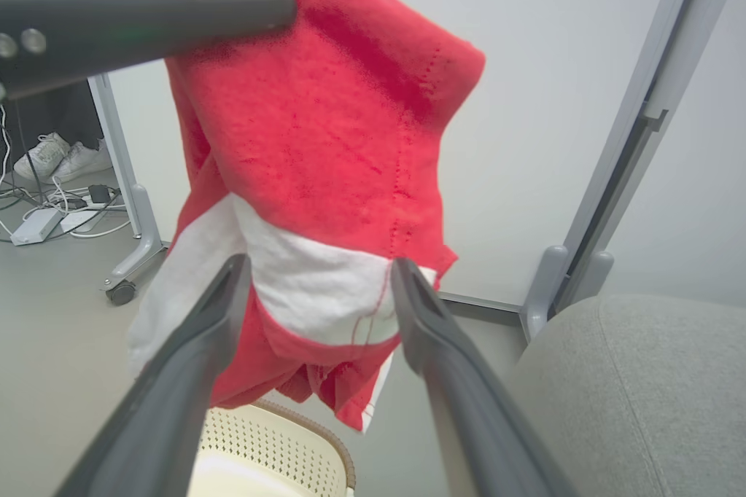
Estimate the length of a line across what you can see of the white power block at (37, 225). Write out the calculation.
Actual span ≈ 17.1 cm
Endpoints: (20, 245), (54, 208)
Span in pixels = sqrt((54 - 20)^2 + (245 - 208)^2) = 50 px
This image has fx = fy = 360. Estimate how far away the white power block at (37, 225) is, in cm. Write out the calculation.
Distance from the camera = focal length * actual span / span in pixels = 360 * 17.1 / 50 = 123.1 cm
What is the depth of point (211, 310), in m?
0.084
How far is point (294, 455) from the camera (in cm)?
51.1
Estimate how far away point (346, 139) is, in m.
0.109
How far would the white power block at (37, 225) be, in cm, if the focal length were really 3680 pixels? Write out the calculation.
Distance from the camera = focal length * actual span / span in pixels = 3680 * 17.1 / 50 = 1258.6 cm
